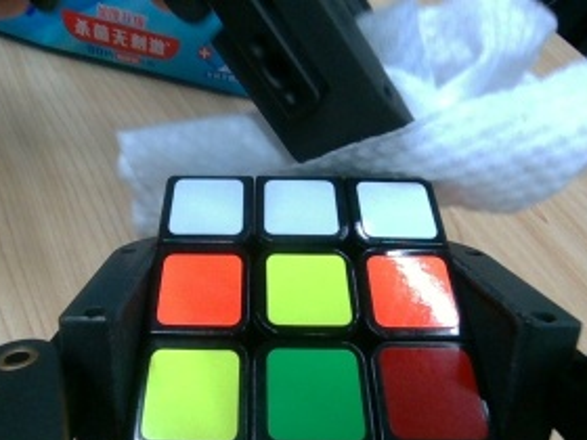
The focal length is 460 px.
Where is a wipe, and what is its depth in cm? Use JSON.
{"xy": [510, 130], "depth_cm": 9.5}
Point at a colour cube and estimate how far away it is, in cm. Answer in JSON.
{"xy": [313, 401], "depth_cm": 6.2}
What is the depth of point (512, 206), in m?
0.105
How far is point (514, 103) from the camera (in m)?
0.096
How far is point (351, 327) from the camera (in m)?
0.068
